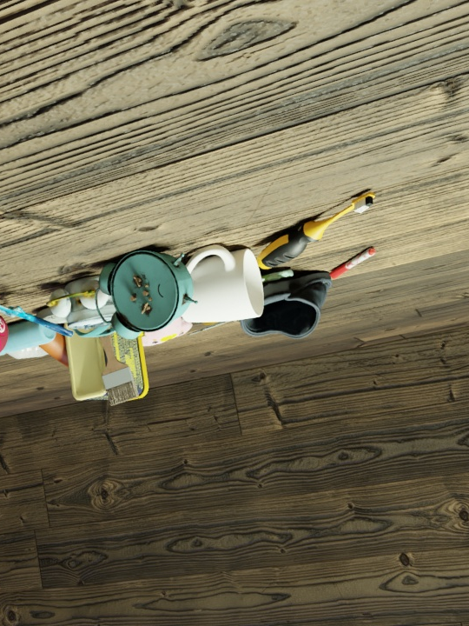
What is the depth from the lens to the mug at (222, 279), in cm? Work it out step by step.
Edge pixels: (184, 312), (263, 311)
True size across the view ≈ 9.3 cm
Size in the image = √((263 − 184)² + (312 − 311)²) = 79 px
Focal length ≈ 800 px
Distance = focal length × true size ÷ size in the image = 800 × 9.3 ÷ 79 = 94.2 cm
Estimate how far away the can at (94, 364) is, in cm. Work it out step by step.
Edge pixels: (69, 369), (147, 369)
True size across the view ≈ 12.0 cm
Size in the image = 147 − 69 = 78 px
Distance = focal length × true size ÷ size in the image = 800 × 12.0 ÷ 78 = 123.1 cm
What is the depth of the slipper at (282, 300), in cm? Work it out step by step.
Edge pixels: (240, 321), (319, 321)
True size across the view ≈ 11.4 cm
Size in the image = 319 − 240 = 79 px
Distance = focal length × true size ÷ size in the image = 800 × 11.4 ÷ 79 = 115.4 cm
